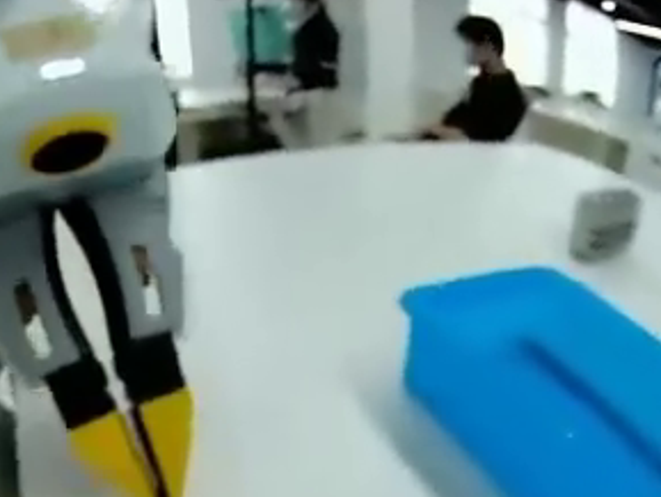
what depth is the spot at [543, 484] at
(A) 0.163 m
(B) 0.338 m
(A) 0.163 m
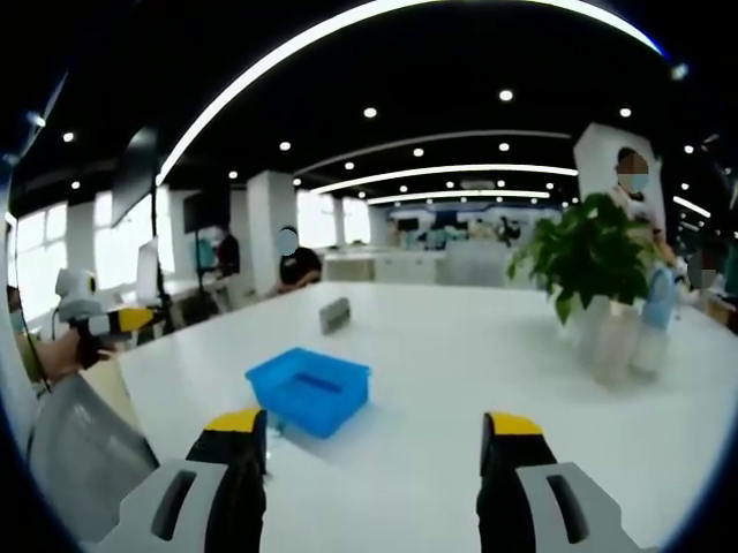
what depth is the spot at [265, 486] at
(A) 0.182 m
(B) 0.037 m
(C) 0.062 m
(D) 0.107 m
(A) 0.182 m
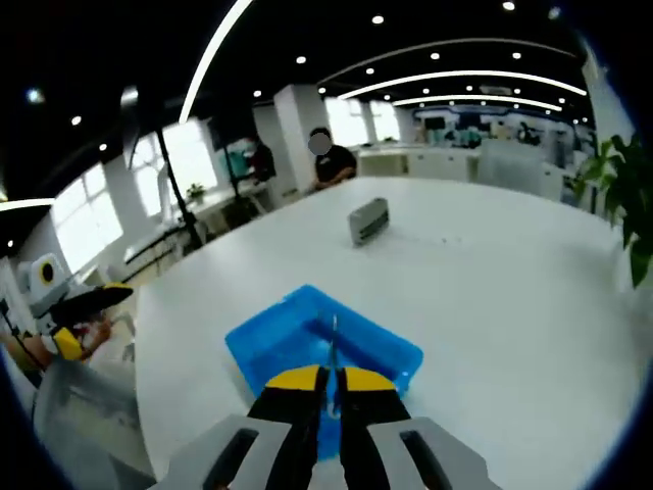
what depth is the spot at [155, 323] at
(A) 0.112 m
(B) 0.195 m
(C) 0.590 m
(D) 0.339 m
(D) 0.339 m
